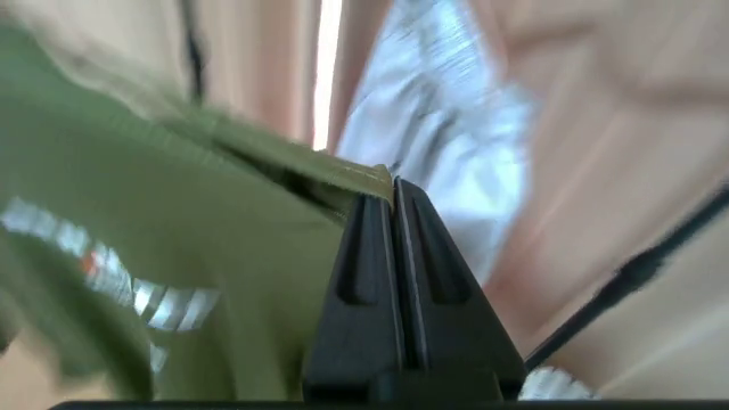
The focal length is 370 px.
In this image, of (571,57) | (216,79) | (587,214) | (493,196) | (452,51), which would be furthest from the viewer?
(216,79)

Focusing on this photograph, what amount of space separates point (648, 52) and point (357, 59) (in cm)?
43.7

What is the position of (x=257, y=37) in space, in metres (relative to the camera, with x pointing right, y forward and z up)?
(-0.226, 0.786, 0.364)

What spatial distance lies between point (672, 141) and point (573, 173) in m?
0.135

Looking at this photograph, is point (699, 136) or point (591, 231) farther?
point (591, 231)

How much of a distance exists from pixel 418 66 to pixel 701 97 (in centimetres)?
37.6

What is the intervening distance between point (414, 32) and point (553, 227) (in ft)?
1.497

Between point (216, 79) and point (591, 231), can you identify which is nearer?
point (591, 231)

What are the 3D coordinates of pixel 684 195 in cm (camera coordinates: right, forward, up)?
(48.3, 56.2, 2.0)

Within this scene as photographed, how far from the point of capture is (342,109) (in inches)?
29.51

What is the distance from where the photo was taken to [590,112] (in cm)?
55.7

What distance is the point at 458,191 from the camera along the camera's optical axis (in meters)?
0.364

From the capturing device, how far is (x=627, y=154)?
0.568 metres

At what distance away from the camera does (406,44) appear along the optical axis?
483mm

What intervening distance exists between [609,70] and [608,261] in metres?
0.355

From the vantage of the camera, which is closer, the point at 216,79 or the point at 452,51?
the point at 452,51

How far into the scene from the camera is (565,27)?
503mm

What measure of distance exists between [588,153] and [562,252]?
218 millimetres

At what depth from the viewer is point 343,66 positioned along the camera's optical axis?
2.268ft

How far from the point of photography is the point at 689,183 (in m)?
0.548

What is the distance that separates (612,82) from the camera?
522mm

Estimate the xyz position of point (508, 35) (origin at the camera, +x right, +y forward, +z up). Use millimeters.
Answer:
(212, 545, 254)

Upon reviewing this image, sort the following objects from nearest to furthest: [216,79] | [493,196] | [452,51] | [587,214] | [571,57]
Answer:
[493,196]
[452,51]
[571,57]
[587,214]
[216,79]
